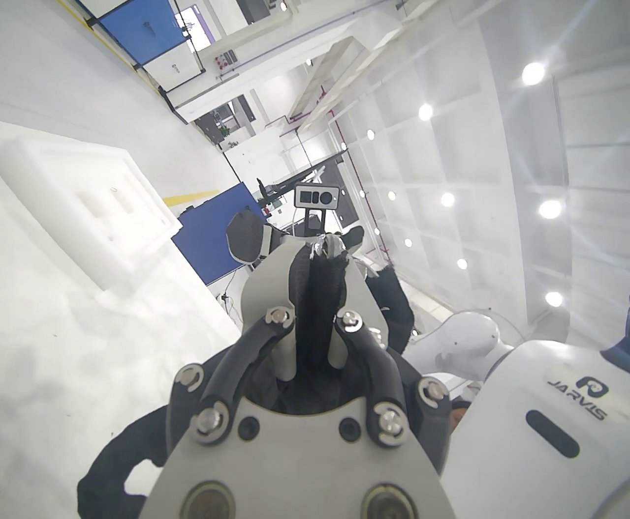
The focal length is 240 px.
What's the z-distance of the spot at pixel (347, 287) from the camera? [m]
0.110 m
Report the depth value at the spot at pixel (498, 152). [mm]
2912 mm
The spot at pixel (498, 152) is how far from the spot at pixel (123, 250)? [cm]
409.7 cm
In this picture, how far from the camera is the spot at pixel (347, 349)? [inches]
3.5 in
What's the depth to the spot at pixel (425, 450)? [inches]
2.3 in
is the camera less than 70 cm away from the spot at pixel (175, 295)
Yes
